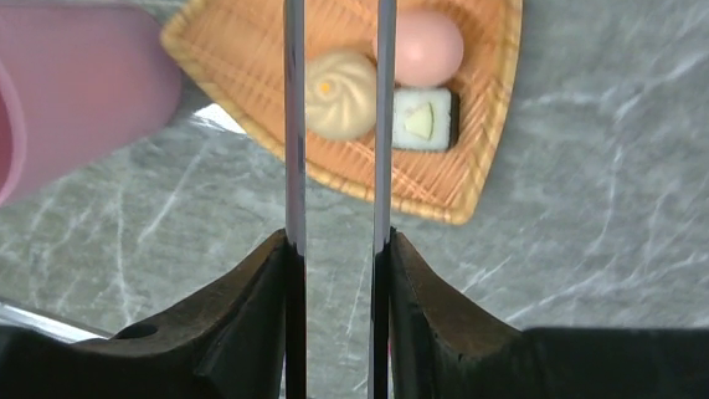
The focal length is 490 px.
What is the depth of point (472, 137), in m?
0.320
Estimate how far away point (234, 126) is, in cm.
36.7
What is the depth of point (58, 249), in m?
0.423
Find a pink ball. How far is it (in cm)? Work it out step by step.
Pixel: (430, 46)
Endpoints: (429, 10), (429, 86)
Span in the image = 86 - 10 = 76 px
Physical span ≈ 4.4 cm
Depth = focal length · physical span / span in the image = 490 · 4.4 / 76 = 28.4 cm
